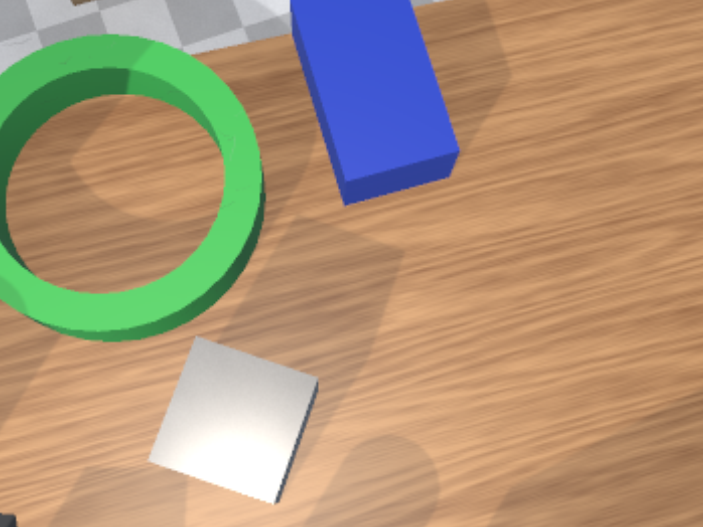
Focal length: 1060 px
real distance the block at (236, 421) to the point at (129, 523) (cm)	6.1
depth at the point at (599, 228) (cm)	36.9
the block at (236, 421) camera distance (cm)	31.4
the point at (325, 284) to the point at (367, 485) dist (cm)	6.9
Euclidean distance the point at (603, 167) to the point at (182, 294) (cm)	15.5
distance from the point at (599, 228) to the point at (567, 409) (cm)	6.5
